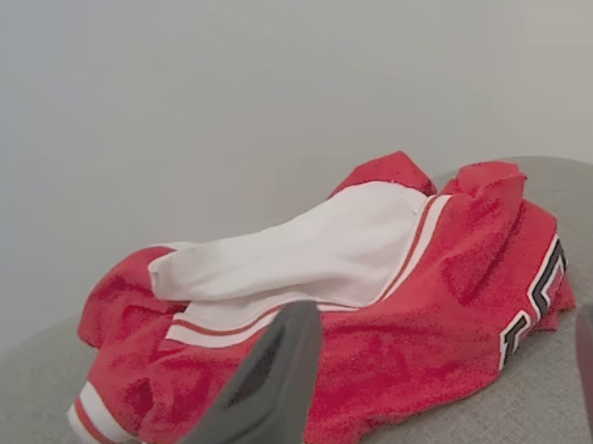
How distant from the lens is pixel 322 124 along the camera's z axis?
865 millimetres

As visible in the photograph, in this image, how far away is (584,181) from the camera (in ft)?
1.623

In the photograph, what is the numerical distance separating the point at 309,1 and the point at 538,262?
59.0 cm

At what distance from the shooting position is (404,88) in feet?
2.766

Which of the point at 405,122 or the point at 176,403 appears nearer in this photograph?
the point at 176,403

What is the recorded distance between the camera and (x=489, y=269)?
29.4 centimetres

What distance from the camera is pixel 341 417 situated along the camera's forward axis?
27.0cm

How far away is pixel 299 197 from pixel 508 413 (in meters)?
0.631

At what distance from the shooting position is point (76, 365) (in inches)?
17.51

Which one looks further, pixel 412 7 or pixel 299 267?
pixel 412 7

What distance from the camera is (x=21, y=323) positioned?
2.732 feet

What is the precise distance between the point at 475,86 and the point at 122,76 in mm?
432

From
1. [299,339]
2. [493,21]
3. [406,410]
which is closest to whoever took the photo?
[299,339]

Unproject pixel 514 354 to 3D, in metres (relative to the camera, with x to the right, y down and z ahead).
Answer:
(0.106, 0.065, 0.304)

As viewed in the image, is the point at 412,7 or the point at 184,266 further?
the point at 412,7

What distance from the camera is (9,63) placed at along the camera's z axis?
760mm

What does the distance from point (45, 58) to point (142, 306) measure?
0.506 meters

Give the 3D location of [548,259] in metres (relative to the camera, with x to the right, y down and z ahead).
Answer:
(0.119, 0.017, 0.292)

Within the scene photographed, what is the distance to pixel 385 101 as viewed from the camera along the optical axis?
2.808 feet

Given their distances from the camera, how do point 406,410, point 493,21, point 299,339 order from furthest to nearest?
point 493,21, point 406,410, point 299,339

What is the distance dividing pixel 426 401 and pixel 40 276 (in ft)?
2.152

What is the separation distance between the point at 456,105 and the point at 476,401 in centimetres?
65.0

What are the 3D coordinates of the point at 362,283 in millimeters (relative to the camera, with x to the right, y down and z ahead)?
(32, 29, 317)
